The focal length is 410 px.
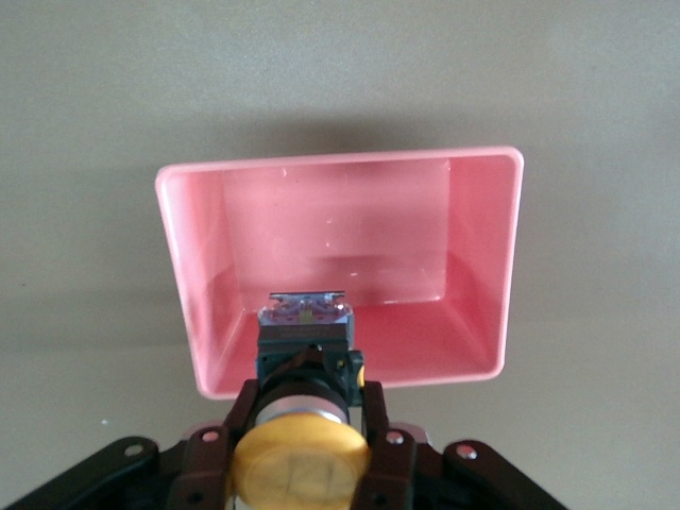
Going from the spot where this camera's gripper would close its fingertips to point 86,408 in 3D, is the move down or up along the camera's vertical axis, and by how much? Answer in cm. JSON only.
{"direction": "down", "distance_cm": 4.2}

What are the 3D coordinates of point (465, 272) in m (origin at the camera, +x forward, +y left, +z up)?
(0.227, -0.068, -0.009)

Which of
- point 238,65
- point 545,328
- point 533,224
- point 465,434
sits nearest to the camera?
point 238,65

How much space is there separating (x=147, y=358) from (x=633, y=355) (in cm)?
33.2

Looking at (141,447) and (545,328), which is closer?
(141,447)

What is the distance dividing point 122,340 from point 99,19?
0.589 feet

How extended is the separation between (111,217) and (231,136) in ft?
0.27

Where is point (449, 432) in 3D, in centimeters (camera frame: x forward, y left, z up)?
(29.9, -7.8, -12.9)

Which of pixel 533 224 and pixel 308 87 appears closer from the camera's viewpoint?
pixel 308 87

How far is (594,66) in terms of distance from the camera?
22.1cm

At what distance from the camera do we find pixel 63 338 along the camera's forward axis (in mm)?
254

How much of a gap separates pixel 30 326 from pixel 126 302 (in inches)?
2.45

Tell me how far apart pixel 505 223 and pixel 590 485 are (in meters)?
0.28

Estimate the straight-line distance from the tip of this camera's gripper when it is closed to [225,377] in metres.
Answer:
0.06

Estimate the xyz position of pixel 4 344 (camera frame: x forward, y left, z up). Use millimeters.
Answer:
(252, 209, -55)

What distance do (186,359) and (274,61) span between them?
18.8 cm

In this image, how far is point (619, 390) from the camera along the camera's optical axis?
29.6 centimetres

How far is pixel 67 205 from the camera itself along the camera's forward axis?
0.23m

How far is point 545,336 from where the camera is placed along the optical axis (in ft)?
0.91

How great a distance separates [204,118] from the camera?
0.714 feet

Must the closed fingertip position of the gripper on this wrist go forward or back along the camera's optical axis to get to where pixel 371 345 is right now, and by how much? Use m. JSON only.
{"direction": "forward", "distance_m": 0.063}

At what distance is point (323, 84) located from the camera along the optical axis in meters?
0.21

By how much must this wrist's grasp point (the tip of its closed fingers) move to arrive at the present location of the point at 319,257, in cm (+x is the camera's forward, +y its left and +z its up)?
(8.2, 0.3, 5.9)

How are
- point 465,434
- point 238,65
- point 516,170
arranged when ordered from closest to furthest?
point 516,170 → point 238,65 → point 465,434

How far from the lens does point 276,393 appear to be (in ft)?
0.39

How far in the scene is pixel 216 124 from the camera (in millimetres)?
219

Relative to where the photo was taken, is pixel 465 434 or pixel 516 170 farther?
pixel 465 434
